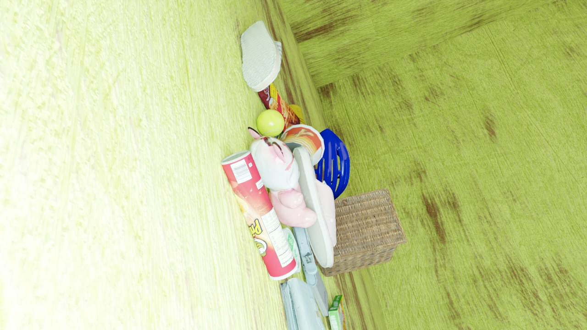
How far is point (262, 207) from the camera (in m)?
0.662
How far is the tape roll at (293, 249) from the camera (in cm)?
87.1
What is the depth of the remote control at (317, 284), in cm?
100.5
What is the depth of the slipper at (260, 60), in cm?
105.9
